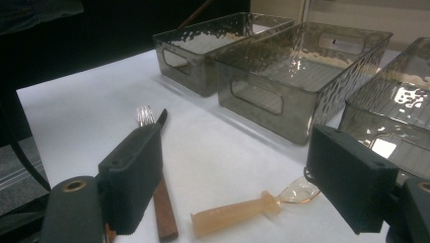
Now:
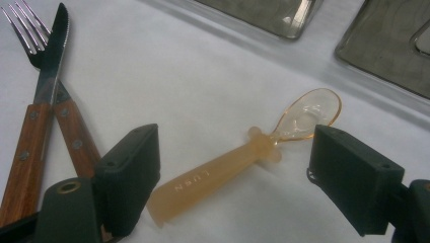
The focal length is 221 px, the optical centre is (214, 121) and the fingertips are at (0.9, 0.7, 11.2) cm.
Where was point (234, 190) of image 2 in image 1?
[246, 228]
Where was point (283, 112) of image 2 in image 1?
[287, 186]
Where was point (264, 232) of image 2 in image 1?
out of view
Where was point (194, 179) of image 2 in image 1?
[221, 210]
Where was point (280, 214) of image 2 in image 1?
out of view
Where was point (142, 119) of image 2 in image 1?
[196, 176]
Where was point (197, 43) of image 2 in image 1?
[238, 139]
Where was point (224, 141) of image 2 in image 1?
[246, 196]
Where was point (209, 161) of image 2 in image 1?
[234, 203]
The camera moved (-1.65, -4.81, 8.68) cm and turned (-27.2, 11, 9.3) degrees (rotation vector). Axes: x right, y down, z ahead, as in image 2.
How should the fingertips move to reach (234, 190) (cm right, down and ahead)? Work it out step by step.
Match in image 1: (246, 228)
Lens distortion: small
With the camera's turn undone = (246, 228) rotated by (27.2, -11, -9.3) degrees = (209, 113)
Disparity in y = 113 - 190 = -77 px
Pixels from centre = 113 - 121 = -8 px
Depth = (focal length * move down - pixels from centre * move ahead) / disparity = (221 * (-4.81) - (-8) * 8.68) / (-77) = (-1063.01 - (-69.44)) / (-77) = -993.57 / (-77) = 12.9 cm
Right of the camera = (x - centre x) * depth / focal length = (234 - 214) * 12.9 / 221 = 1.2 cm
Down from the camera = (y - centre y) * depth / focal length = (190 - 121) * 12.9 / 221 = 4.0 cm
From the fingertips = (right, down, depth) - fingertips = (1.2, 4.0, 12.9) - (0.9, 0.7, 11.2) = (0.3, 3.3, 1.7) cm
Between the fingers? no
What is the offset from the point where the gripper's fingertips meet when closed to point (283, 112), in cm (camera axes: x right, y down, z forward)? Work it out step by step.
Match in image 1: (287, 186)
Lens distortion: small
With the camera's turn undone = (287, 186) rotated by (27.2, -11, -9.3) degrees = (242, 70)
Disparity in y = 70 - 112 = -42 px
Pixels from centre = 70 - 121 = -51 px
Depth = (focal length * move down - pixels from centre * move ahead) / disparity = (221 * (-4.81) - (-51) * 8.68) / (-42) = (-1063.01 - (-442.68)) / (-42) = -620.33 / (-42) = 14.8 cm
Right of the camera = (x - centre x) * depth / focal length = (283 - 214) * 14.8 / 221 = 4.6 cm
Down from the camera = (y - centre y) * depth / focal length = (112 - 121) * 14.8 / 221 = -0.6 cm
From the fingertips = (right, down, depth) - fingertips = (4.6, -0.6, 14.8) - (0.9, 0.7, 11.2) = (3.7, -1.3, 3.6) cm
Between the fingers? no
